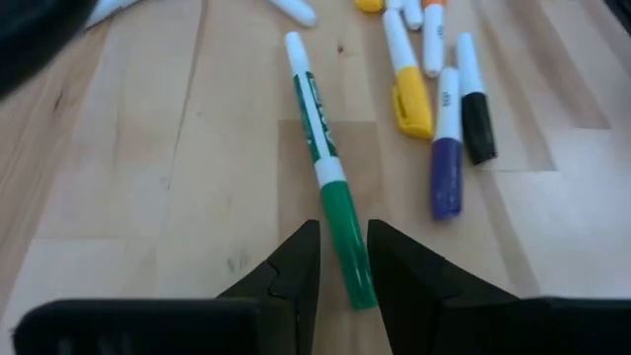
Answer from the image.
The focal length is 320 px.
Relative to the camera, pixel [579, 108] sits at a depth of 17 cm.
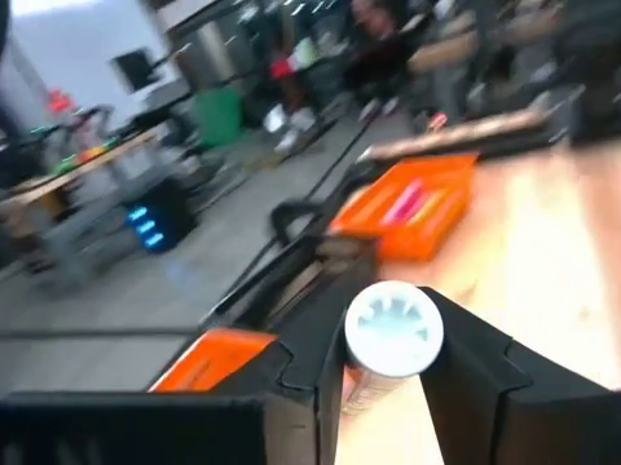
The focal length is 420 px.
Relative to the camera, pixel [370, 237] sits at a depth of 41 cm.
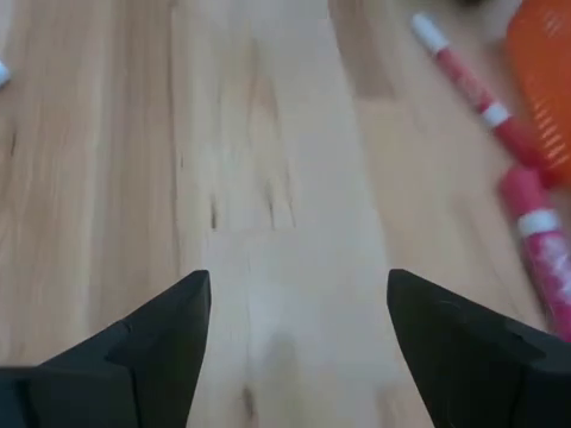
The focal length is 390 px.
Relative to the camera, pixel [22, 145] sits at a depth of 16 cm.
